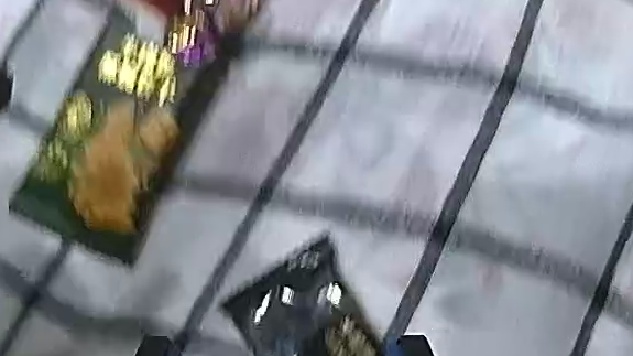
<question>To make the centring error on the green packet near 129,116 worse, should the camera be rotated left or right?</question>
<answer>Right.</answer>
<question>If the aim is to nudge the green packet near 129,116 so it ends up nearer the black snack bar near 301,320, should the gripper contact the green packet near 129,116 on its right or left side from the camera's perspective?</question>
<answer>Left.</answer>
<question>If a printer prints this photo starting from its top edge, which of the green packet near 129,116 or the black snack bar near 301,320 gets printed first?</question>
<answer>The green packet.</answer>
